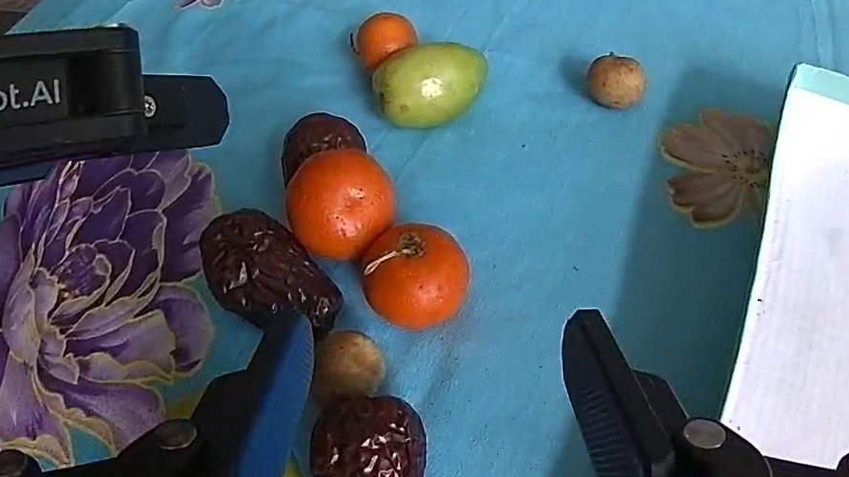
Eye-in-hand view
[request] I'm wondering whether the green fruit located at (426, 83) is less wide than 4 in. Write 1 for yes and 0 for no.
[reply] 1
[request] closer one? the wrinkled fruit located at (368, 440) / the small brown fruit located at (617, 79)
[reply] the wrinkled fruit
